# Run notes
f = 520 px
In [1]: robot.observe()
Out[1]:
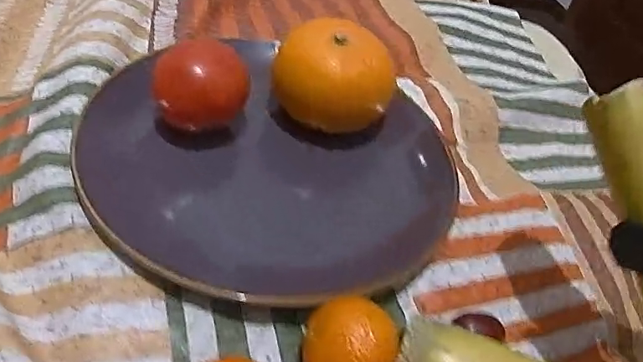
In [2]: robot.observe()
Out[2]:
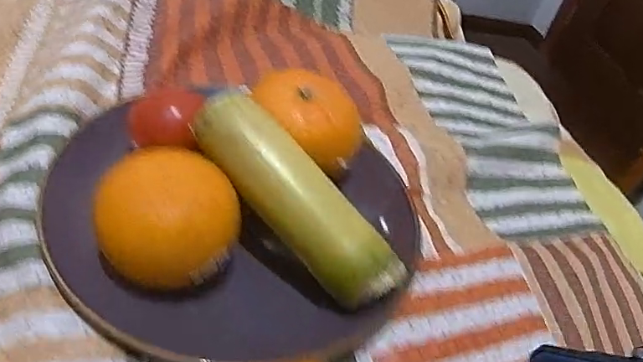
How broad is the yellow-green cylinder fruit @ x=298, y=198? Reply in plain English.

About 3.4 centimeters across.

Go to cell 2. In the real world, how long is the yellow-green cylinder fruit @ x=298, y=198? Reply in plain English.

It's 11.3 centimeters long.

